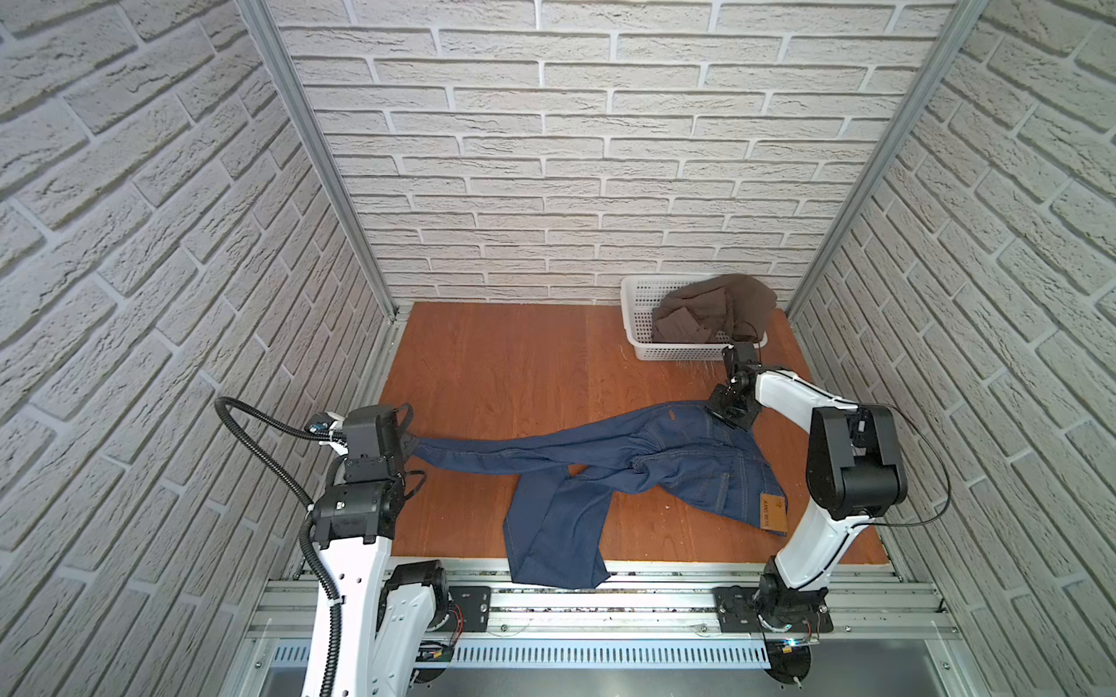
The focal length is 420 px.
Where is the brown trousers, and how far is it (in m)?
(723, 308), 1.132 m
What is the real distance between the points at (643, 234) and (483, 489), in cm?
73.2
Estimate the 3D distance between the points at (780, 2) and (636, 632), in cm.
112.3
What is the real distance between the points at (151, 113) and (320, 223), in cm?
39.0
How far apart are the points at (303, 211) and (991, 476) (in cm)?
134.3
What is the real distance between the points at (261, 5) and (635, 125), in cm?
68.7
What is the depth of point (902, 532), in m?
0.865
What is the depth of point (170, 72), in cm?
56.9
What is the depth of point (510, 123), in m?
0.877
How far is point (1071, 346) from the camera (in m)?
0.568
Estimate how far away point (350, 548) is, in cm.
44.8
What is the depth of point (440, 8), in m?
0.726
